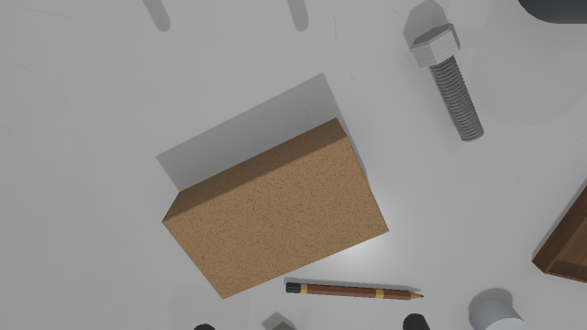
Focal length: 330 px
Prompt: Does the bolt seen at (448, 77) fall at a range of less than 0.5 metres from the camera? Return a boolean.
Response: true

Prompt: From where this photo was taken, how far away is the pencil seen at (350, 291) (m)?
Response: 0.302

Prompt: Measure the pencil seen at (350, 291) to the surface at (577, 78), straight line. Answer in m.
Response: 0.246

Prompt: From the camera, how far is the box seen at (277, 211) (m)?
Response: 0.221

